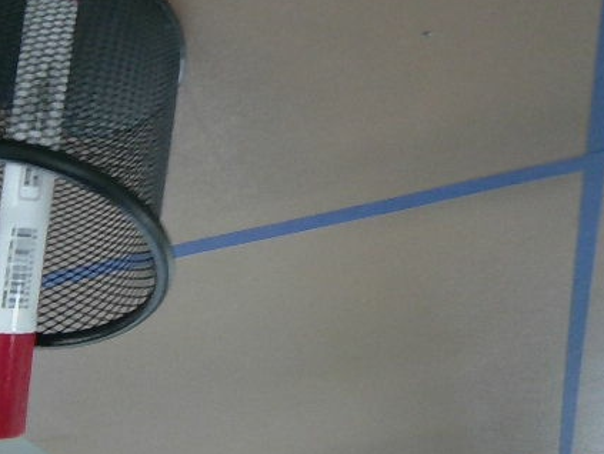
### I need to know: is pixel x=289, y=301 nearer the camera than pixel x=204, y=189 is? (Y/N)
N

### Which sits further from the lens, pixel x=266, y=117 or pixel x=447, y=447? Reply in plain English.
Between pixel x=447, y=447 and pixel x=266, y=117, the more distant from the lens is pixel x=447, y=447.

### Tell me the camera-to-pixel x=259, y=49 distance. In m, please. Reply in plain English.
Relative to the camera, pixel x=259, y=49 sits at a depth of 0.270 metres.

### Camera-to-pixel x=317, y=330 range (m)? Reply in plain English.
The camera sees pixel x=317, y=330 at a depth of 0.426 metres.

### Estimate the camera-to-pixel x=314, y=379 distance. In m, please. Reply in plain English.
Measured from the camera, pixel x=314, y=379 is 0.469 metres away.

